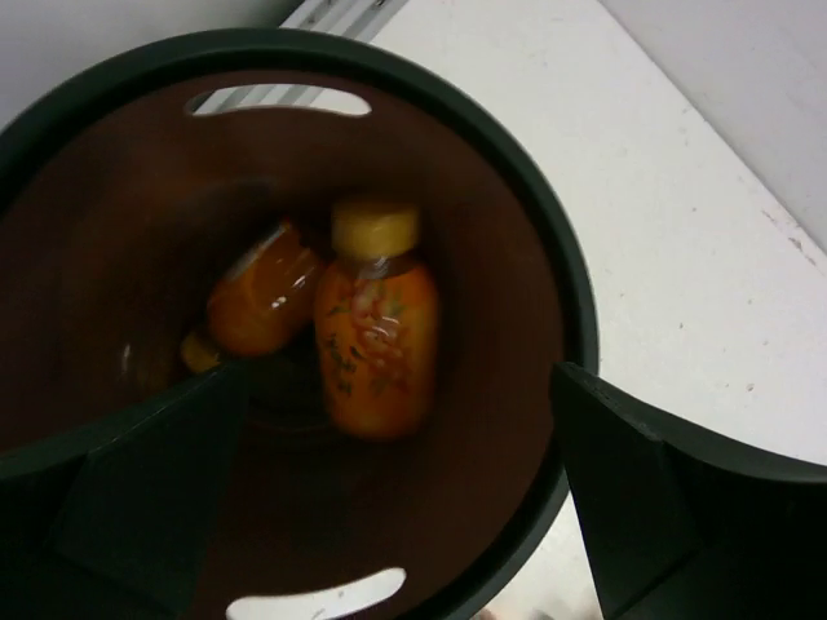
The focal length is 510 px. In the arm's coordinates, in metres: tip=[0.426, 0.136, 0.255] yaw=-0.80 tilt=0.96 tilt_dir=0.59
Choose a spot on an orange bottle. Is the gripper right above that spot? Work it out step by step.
Orange bottle: pixel (377, 300)
Spot straight below the gripper: (357, 362)
Offset right in the image ≈ 0.008 m
Offset up in the image ≈ 0.028 m
Image right, in the arm's axes = (cos(yaw), sin(yaw)) = (cos(-0.80), sin(-0.80)) = (0.697, -0.717)
Image up, in the arm's axes = (-sin(yaw), cos(yaw)) = (0.717, 0.697)
Move = offset right × image right + offset up × image up = 0.008 × (0.697, -0.717) + 0.028 × (0.717, 0.697) = (0.026, 0.014) m
Target = tip + move = (0.426, 0.136) + (0.026, 0.014) = (0.452, 0.150) m
Distance to move = √(0.026² + 0.014²) = 0.030 m
Lined up (within 0.02 m)? 0.030 ≥ 0.02, so no
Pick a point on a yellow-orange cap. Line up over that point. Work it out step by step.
Yellow-orange cap: pixel (375, 229)
Spot straight below the gripper: (357, 362)
Offset right in the image ≈ 0.006 m
Offset up in the image ≈ 0.061 m
Image right, in the arm's axes = (cos(yaw), sin(yaw)) = (cos(-0.80), sin(-0.80)) = (0.697, -0.717)
Image up, in the arm's axes = (-sin(yaw), cos(yaw)) = (0.717, 0.697)
Move = offset right × image right + offset up × image up = 0.006 × (0.697, -0.717) + 0.061 × (0.717, 0.697) = (0.048, 0.038) m
Target = tip + move = (0.426, 0.136) + (0.048, 0.038) = (0.474, 0.174) m
Distance to move = √(0.048² + 0.038²) = 0.061 m
Already lined up (within 0.02 m)? 0.061 ≥ 0.02, so no
